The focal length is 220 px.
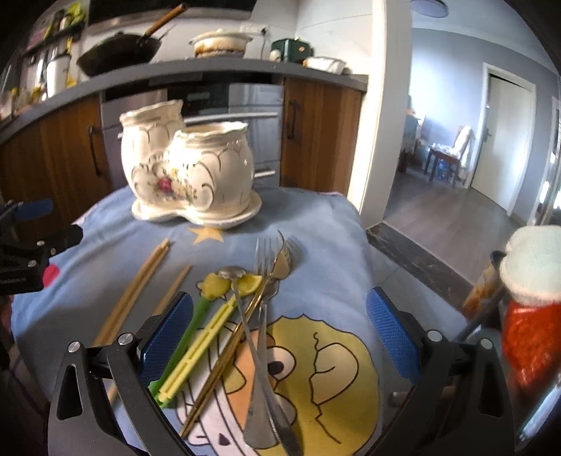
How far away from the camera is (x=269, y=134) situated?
0.70m

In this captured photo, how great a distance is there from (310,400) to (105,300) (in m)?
0.20

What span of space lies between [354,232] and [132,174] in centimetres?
27.9

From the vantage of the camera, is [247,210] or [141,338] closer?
[141,338]

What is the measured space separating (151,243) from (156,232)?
22 millimetres

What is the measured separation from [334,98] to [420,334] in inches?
36.37

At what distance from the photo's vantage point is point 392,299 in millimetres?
776

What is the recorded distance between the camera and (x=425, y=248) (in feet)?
3.49

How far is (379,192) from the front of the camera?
1.10m

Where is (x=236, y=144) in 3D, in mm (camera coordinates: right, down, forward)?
(-45, -89, 204)

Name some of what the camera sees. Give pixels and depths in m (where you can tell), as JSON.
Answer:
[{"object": "yellow spoon", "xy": [196, 354], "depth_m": 0.123}, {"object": "silver forks", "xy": [261, 368], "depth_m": 0.121}, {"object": "blue cloth", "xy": [333, 253], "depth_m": 0.225}, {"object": "wooden chopsticks", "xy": [136, 290], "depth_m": 0.165}, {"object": "gold fork", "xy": [224, 364], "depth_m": 0.123}, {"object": "green spoon", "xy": [185, 339]}]

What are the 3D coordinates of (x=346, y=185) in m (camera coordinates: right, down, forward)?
(0.342, -0.242, 1.073)

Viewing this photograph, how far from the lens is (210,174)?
19.8 centimetres

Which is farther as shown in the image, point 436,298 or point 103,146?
point 436,298

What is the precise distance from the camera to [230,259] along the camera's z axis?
215 millimetres

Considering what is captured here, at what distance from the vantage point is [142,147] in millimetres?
187

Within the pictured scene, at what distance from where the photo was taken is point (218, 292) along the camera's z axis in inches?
6.95

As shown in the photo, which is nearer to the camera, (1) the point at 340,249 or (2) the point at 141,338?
(2) the point at 141,338
